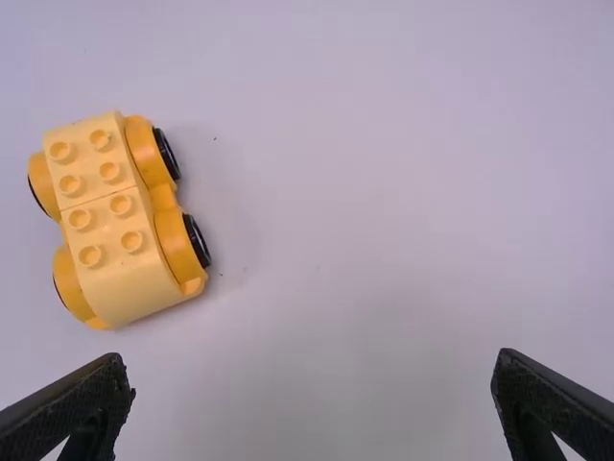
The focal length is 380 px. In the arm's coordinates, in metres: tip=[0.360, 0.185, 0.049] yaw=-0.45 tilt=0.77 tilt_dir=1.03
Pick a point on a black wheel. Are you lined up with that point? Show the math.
Black wheel: pixel (195, 234)
Where the gripper would land, going straight down: (296, 365)
Error right in the image ≈ -0.044 m
Error up in the image ≈ 0.054 m
Image right, in the arm's axes = (cos(yaw), sin(yaw)) = (cos(-0.45), sin(-0.45)) = (0.900, -0.435)
Image up, in the arm's axes = (-sin(yaw), cos(yaw)) = (0.435, 0.900)
Move = error right * image right + error up * image up = -0.044 * (0.900, -0.435) + 0.054 * (0.435, 0.900) = (-0.016, 0.068) m
Target = tip + move = (0.360, 0.185) + (-0.016, 0.068) = (0.344, 0.253) m
Length of the move = sqrt((-0.016)^2 + 0.068^2) = 0.070 m
Lined up (within 0.02 m)? 0.070 >= 0.02, so no
